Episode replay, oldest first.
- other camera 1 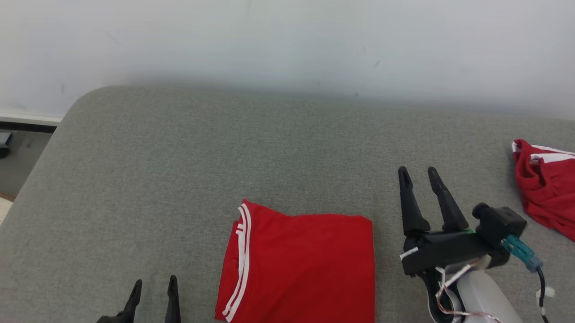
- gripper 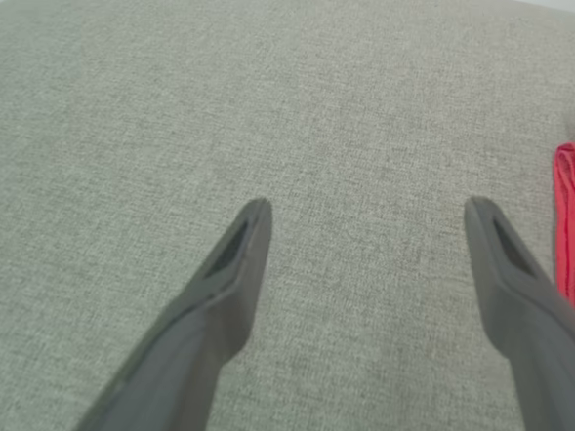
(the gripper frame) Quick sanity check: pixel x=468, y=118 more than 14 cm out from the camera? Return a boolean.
True
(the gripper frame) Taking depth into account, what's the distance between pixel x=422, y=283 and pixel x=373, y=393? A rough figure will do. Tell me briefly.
approx 4 cm
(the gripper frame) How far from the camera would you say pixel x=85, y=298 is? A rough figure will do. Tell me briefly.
Around 17 cm.
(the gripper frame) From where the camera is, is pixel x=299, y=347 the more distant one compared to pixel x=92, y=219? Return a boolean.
False
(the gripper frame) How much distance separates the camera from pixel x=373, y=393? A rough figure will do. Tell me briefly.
That's 15 cm.
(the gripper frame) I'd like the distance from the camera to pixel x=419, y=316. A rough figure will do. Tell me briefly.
Its depth is about 16 cm.
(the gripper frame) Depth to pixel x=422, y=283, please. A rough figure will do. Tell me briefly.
About 17 cm.
